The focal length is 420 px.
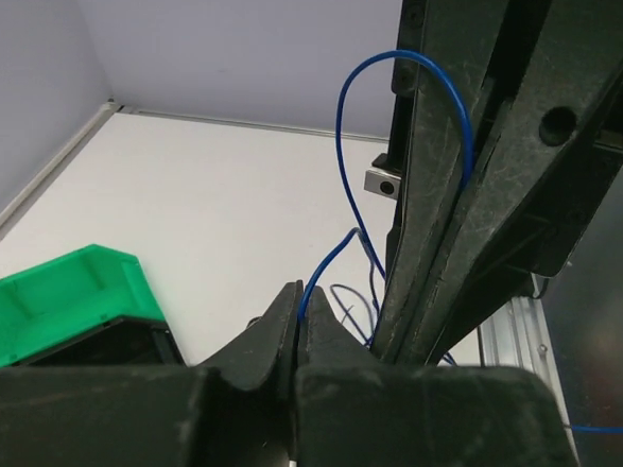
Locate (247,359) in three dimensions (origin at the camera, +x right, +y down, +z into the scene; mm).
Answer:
(-12, 25, 80)

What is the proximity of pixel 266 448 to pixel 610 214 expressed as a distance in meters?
0.83

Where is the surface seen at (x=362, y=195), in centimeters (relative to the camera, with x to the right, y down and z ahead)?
(8.8, -6.4, 71.5)

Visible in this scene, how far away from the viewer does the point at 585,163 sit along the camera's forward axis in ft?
0.38

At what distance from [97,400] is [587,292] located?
69.8 cm

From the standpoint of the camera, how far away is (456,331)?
0.391ft

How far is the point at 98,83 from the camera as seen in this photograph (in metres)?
0.88

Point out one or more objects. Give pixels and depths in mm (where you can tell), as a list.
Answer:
- black bin (117, 345): 466 mm
- thin blue cable (339, 144)

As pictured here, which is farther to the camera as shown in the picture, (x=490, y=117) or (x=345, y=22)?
(x=345, y=22)

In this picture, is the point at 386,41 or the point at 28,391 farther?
the point at 386,41

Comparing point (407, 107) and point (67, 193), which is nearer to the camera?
point (407, 107)

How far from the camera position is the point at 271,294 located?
570mm

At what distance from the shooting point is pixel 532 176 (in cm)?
9.4

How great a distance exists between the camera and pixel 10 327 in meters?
0.51

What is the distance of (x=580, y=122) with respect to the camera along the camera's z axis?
0.09m

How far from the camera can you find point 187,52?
32.88 inches

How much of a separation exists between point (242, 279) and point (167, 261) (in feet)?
0.38

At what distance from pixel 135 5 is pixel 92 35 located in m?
0.12
